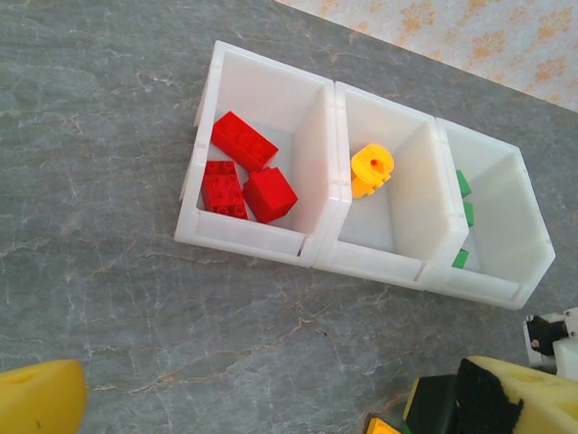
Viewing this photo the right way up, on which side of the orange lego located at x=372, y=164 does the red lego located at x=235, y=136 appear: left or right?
left
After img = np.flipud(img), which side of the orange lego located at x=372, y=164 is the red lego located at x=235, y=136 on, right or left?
left
